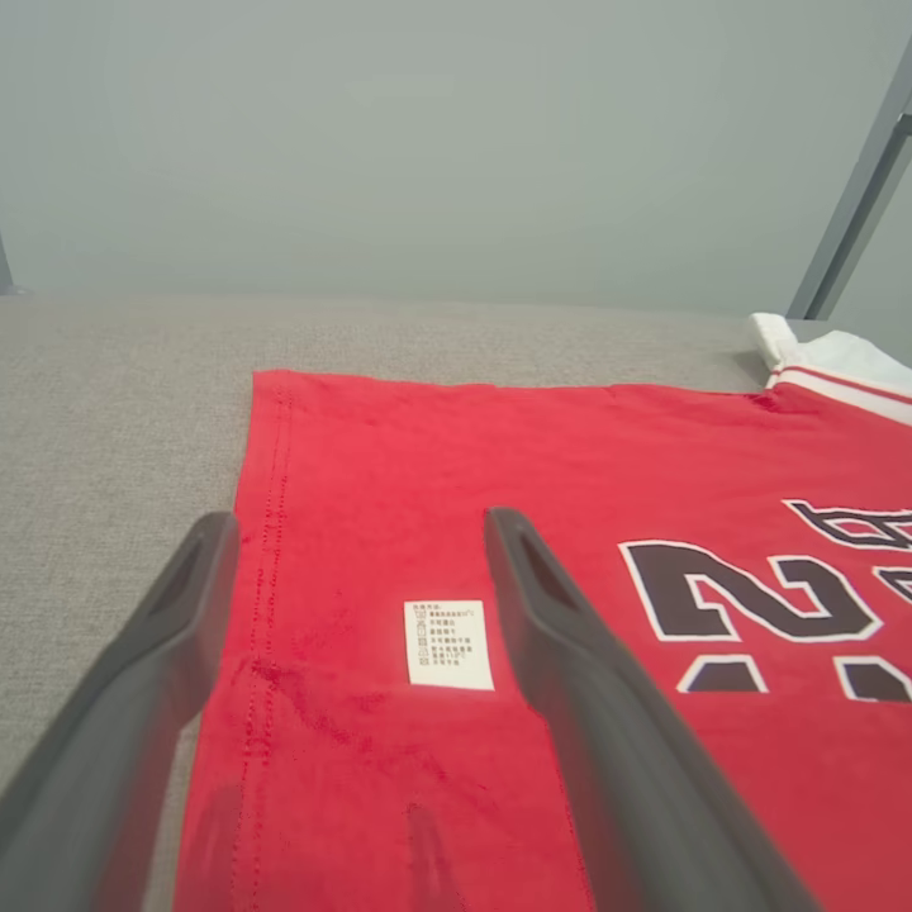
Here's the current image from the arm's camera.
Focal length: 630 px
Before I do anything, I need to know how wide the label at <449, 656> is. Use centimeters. 2.5 cm
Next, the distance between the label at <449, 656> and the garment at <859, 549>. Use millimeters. 173 mm
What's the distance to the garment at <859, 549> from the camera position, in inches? 9.3 in
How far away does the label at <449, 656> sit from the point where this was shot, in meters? 0.194 m
